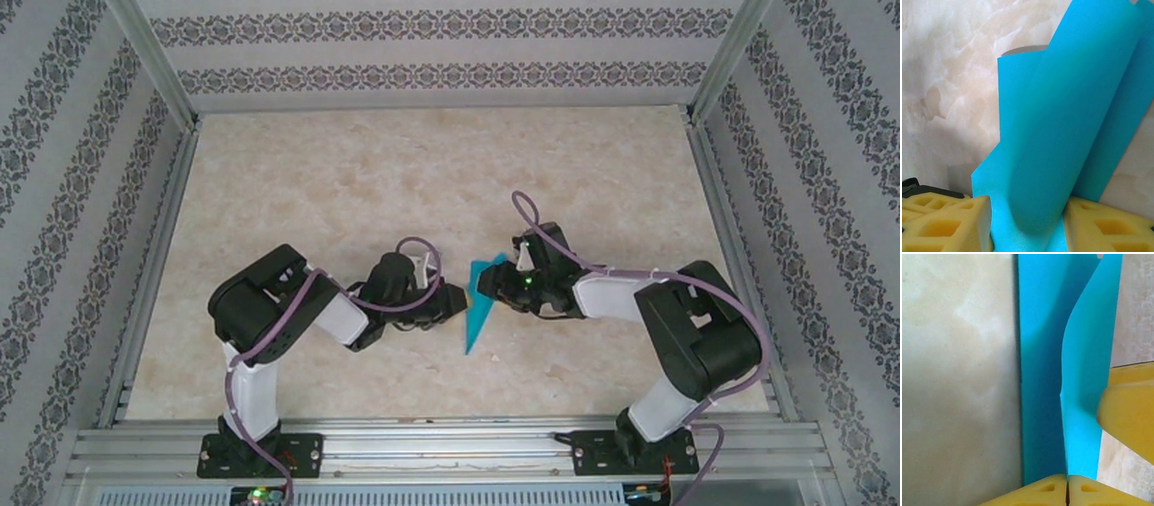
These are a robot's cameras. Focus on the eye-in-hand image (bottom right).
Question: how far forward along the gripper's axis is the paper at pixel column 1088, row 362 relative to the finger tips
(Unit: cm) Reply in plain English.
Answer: The forward offset of the paper at pixel column 1088, row 362 from the gripper's fingertips along the gripper's pointing direction is 3.0 cm.

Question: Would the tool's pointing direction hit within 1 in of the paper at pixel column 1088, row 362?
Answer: no

